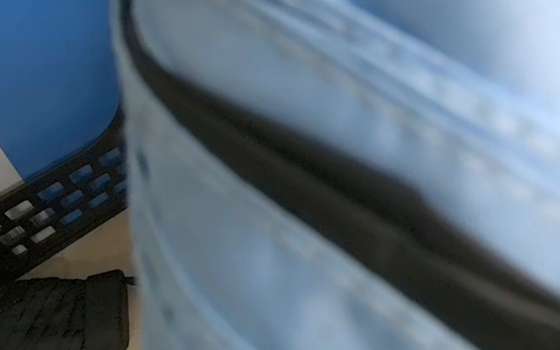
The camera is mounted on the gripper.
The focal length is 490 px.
Tell me the distance between the camera and the surface at (x=24, y=5). Answer in a sentence. The range from the camera to the surface at (x=24, y=5) is 27 cm.
Estimate the distance from the camera to the surface at (x=32, y=137). Answer in a sentence. The surface at (x=32, y=137) sits 31 cm from the camera.
Give the depth of the surface at (x=88, y=135) relative to the camera. Answer in a sentence. The surface at (x=88, y=135) has a depth from the camera of 33 cm.
